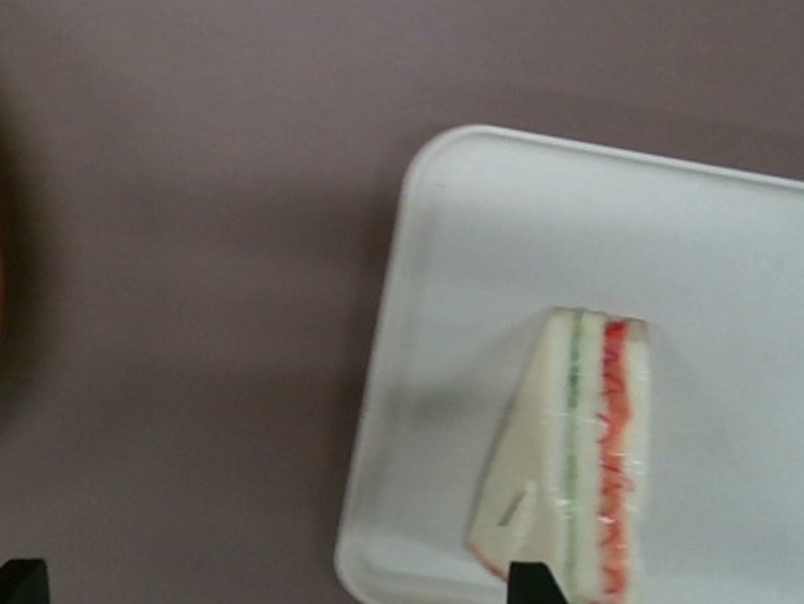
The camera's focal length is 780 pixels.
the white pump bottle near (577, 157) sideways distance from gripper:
white pump bottle not found
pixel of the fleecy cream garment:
not in view
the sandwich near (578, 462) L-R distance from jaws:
right by 11.8 centimeters
